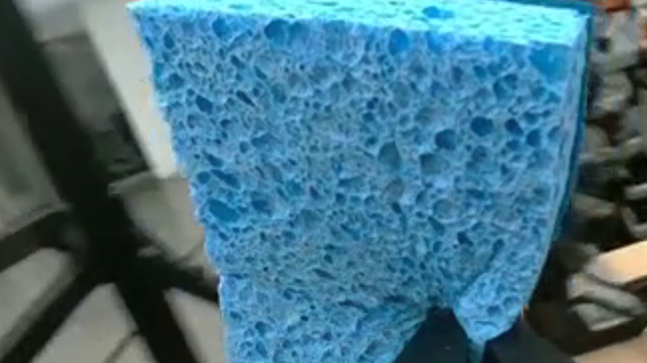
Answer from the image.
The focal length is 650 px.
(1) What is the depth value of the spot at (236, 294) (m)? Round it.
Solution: 0.12
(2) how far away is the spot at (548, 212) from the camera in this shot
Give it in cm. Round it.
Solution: 9
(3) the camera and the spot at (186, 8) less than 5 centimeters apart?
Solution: No
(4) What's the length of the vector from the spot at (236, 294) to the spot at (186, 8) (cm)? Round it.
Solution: 5
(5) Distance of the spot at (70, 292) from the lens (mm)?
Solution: 729
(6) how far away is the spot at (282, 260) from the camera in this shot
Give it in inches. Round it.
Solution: 4
